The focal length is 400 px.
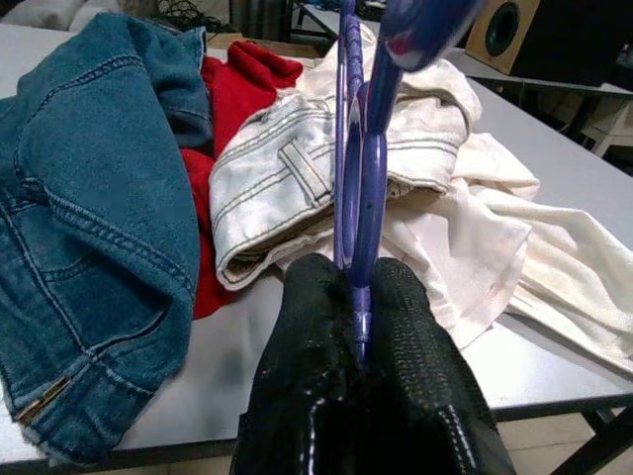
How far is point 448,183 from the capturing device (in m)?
0.258

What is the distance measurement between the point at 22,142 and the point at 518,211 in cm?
31.2

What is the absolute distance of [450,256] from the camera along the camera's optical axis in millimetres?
250

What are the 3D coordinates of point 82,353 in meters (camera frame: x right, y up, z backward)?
(-0.100, -0.050, -0.168)

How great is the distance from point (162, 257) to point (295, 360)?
13.9cm

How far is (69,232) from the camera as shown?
0.178 m

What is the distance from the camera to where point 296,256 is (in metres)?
0.232

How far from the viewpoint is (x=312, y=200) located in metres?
0.214

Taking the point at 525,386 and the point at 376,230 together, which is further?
the point at 525,386

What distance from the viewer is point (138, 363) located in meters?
0.171

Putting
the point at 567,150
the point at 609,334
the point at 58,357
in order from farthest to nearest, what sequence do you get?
the point at 567,150, the point at 609,334, the point at 58,357

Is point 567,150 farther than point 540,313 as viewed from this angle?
Yes

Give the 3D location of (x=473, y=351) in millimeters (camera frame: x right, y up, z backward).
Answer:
(86, -65, -222)

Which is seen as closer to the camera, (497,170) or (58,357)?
(58,357)

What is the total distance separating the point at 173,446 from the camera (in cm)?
16.2

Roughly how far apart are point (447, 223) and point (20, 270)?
0.237 m

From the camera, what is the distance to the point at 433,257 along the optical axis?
0.809 feet

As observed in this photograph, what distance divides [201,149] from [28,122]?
0.109 m

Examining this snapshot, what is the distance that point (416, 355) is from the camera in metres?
0.061

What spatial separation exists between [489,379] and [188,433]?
0.153m

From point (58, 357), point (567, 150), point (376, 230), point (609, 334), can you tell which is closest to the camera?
point (376, 230)

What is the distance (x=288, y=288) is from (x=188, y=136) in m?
0.244

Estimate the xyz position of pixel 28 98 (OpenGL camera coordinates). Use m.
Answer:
(-0.172, 0.081, -0.236)
